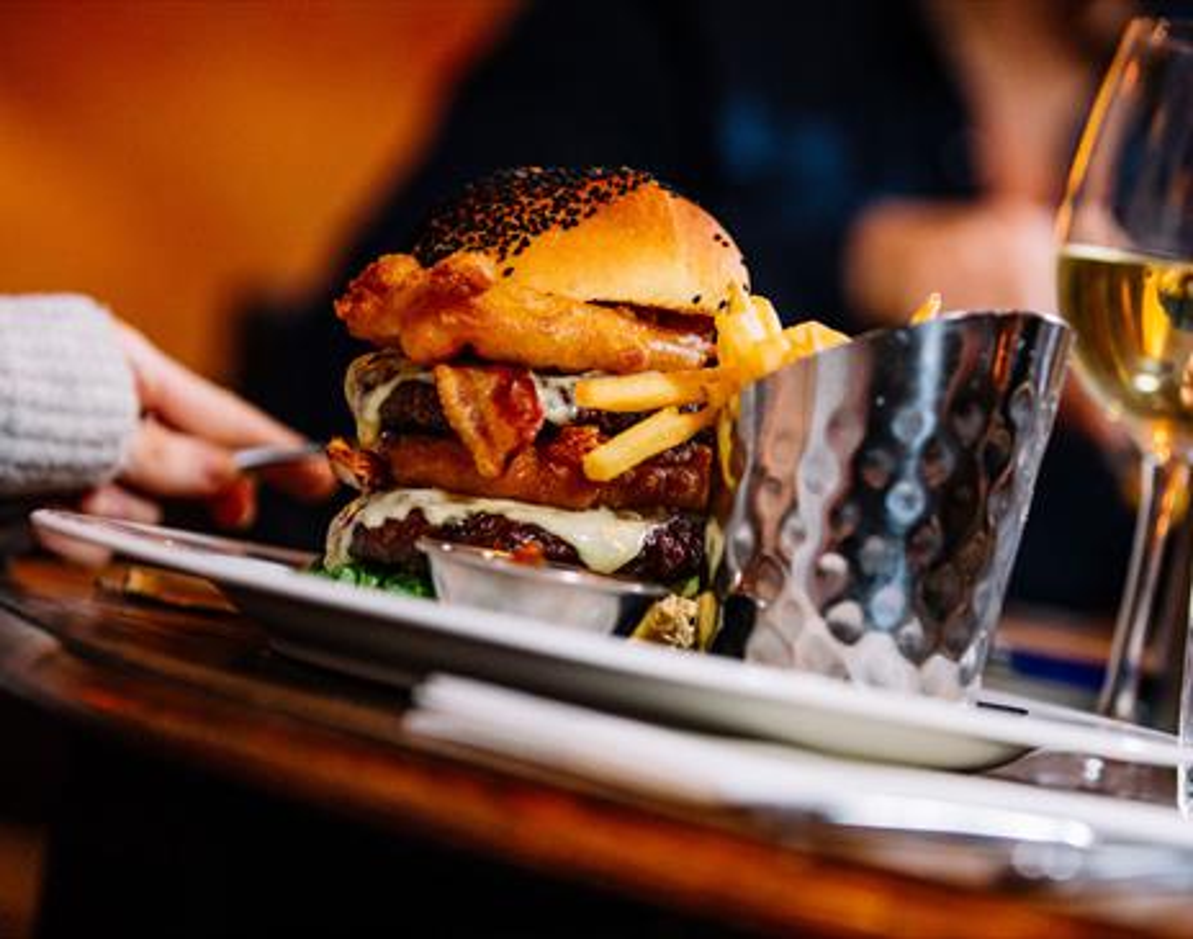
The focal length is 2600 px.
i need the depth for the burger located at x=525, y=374 About 32.6 in
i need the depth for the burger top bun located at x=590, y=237 About 33.1 in
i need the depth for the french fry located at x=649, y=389 About 31.6 in
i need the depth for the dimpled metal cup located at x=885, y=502 About 29.8 in
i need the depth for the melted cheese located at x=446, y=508 About 32.7 in
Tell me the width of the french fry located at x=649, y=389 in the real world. About 0.5 in
